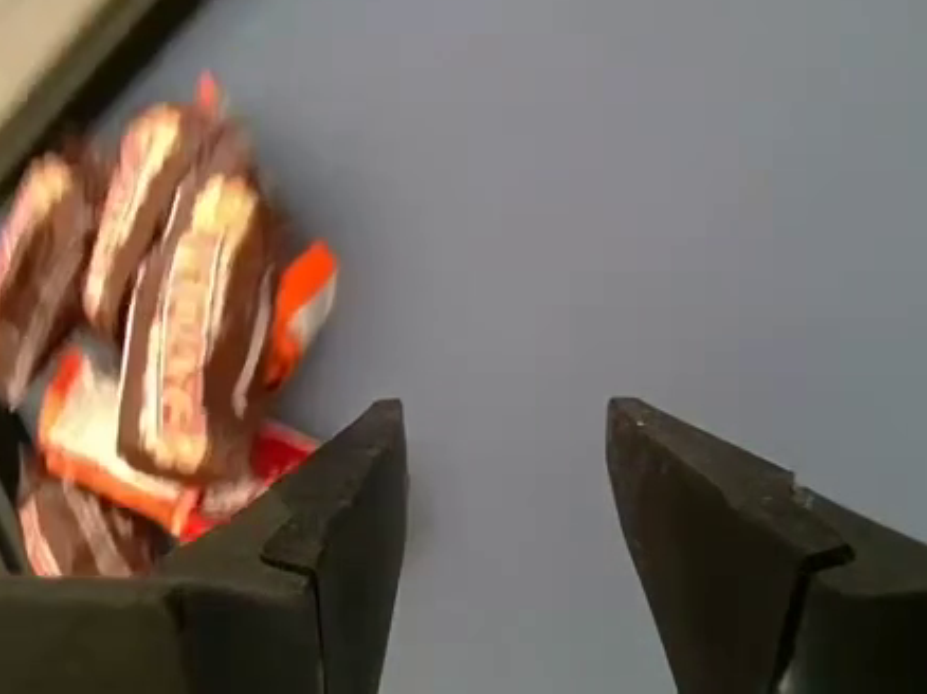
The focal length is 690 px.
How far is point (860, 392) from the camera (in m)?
0.161
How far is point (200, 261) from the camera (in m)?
0.183
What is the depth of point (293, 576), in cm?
5.8
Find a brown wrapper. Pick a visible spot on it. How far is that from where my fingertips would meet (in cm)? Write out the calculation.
Where the fingertips would meet: pixel (503, 440), depth ≈ 11.0 cm
Brown wrapper: pixel (202, 316), depth ≈ 18.1 cm
Ahead = object depth − fingertip depth = 18.1 − 11.0 = 7.1 cm
Right of the fingertips ≈ -7.3 cm
Down from the fingertips ≈ -2.0 cm
Distance = √(ahead² + right² + down²) = √(7.1² + (-7.3)² + (-2.0)²) = 10.4 cm
